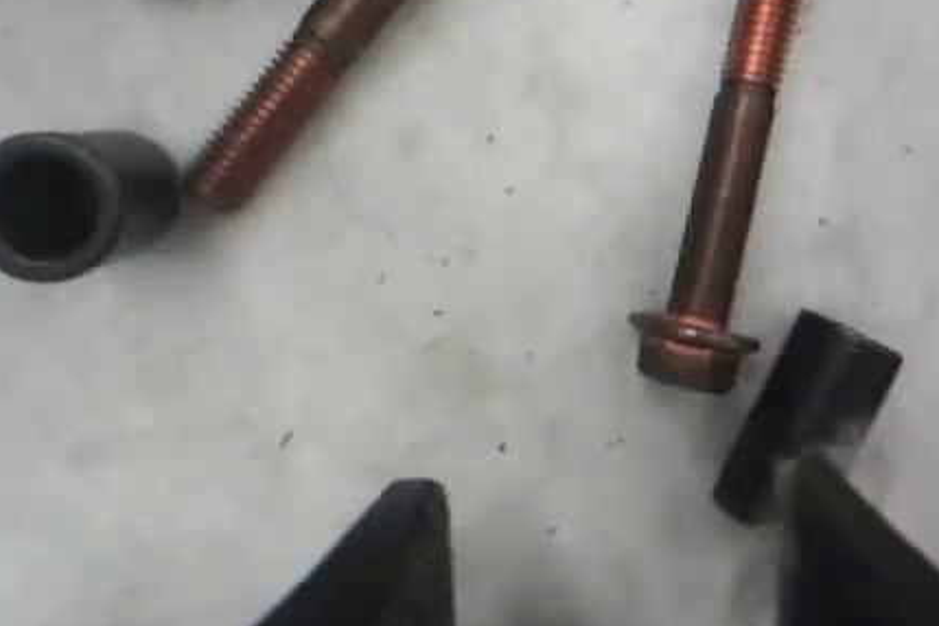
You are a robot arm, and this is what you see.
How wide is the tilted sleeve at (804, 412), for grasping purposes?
0.7 inches
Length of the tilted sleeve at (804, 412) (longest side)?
1.4 inches
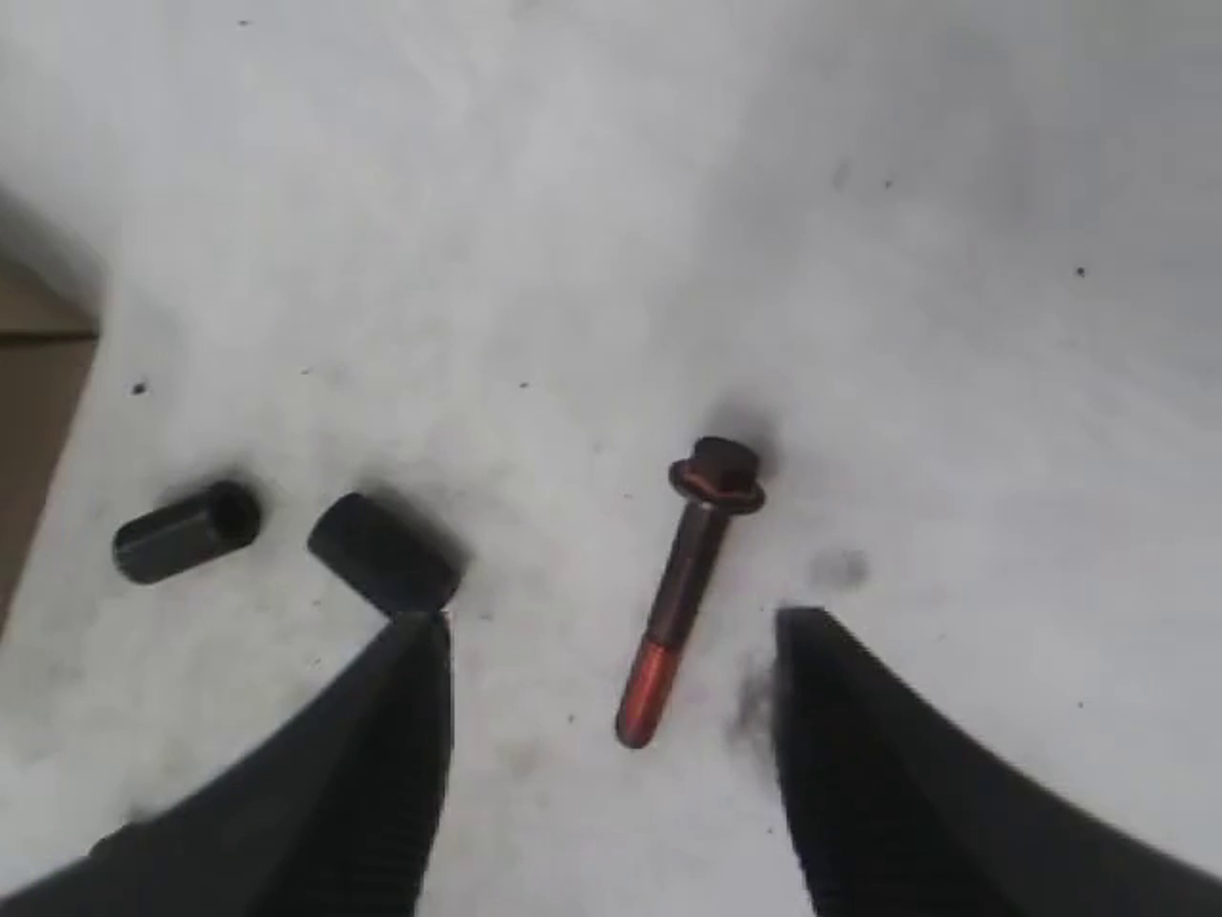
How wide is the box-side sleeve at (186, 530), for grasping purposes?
0.7 inches
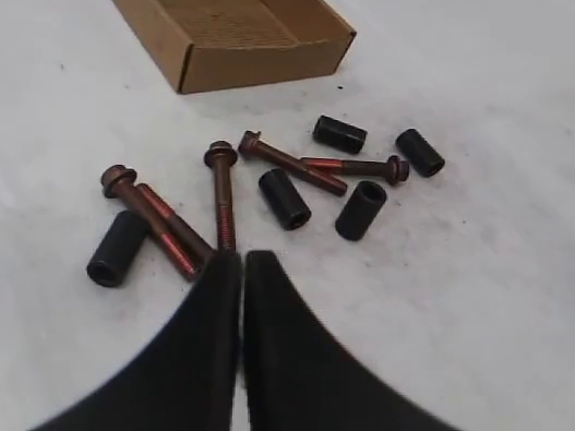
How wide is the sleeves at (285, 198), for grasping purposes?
0.7 inches
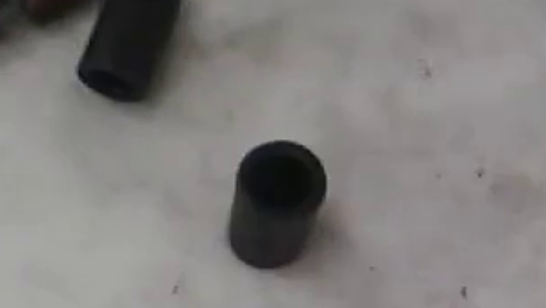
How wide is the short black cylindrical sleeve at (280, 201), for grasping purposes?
0.7 inches
